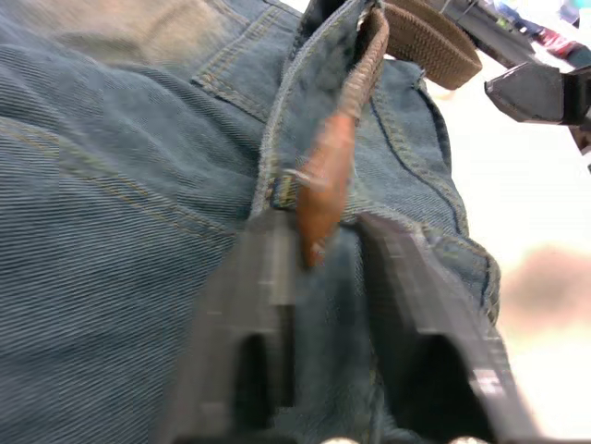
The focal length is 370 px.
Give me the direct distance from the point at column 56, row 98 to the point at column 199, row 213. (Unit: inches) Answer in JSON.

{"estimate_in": 2.5}

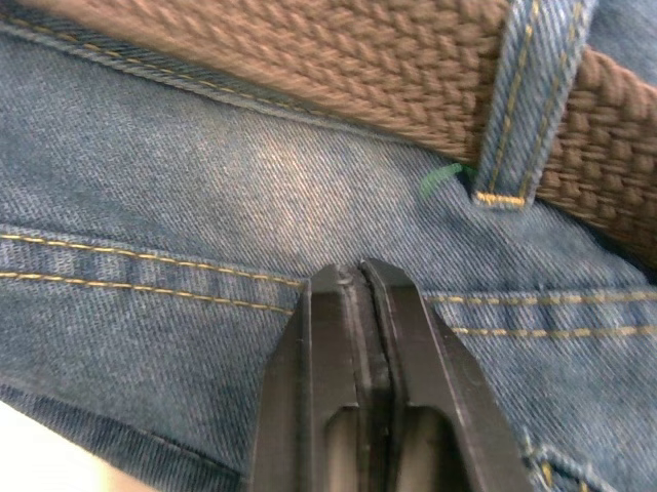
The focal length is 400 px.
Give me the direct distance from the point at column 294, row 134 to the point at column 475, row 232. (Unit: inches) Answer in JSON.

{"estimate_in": 2.0}

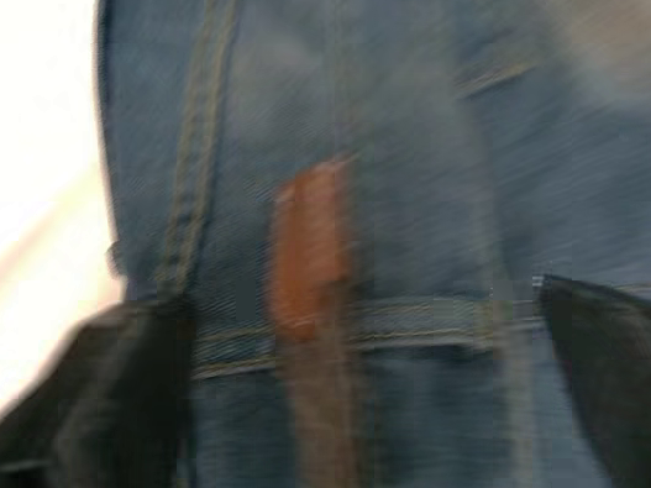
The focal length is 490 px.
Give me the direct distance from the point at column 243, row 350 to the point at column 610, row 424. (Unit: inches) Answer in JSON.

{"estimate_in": 2.9}

